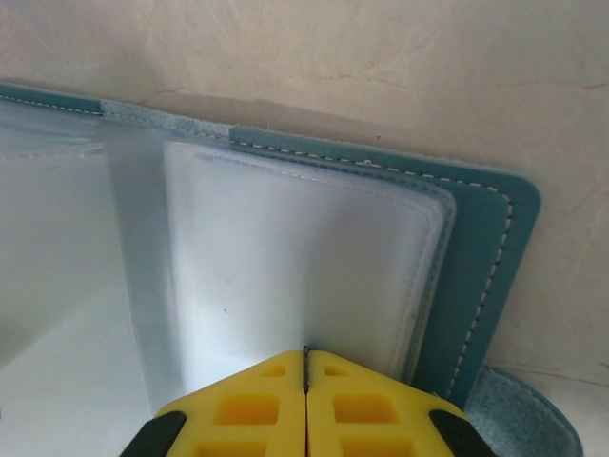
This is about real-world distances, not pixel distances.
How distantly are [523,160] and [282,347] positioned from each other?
68 millimetres

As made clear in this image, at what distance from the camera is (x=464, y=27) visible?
0.190ft

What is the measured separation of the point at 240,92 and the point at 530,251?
0.212 ft

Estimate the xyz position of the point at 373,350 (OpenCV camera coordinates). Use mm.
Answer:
(16, 27, 84)

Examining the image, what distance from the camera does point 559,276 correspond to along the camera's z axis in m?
0.07

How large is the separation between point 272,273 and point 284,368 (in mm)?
21

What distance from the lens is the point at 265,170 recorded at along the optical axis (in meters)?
0.08

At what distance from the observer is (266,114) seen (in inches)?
3.11

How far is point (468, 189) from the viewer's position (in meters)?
0.06

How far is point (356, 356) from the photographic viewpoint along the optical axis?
0.285ft

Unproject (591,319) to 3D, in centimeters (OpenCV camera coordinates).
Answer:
(5.1, 1.6, 6.5)

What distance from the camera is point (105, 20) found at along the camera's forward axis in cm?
8.9

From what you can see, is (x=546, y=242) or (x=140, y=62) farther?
(x=140, y=62)

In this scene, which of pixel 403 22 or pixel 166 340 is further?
pixel 166 340

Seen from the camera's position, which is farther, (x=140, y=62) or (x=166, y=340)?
(x=166, y=340)

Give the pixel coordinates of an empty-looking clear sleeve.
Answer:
(295,257)

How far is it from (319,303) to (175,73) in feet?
0.20

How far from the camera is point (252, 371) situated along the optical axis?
7.7 centimetres
